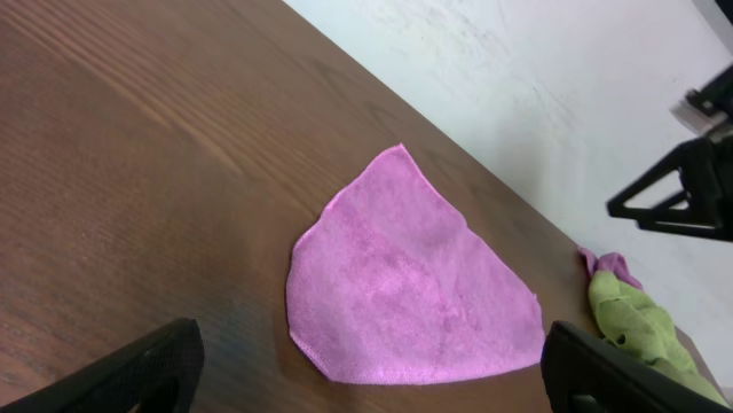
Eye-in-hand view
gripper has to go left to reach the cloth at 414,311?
Nope
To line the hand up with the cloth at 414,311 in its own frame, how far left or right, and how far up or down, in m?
Right: 0.040 m / down: 0.155 m
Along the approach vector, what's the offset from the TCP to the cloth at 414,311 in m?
0.184 m
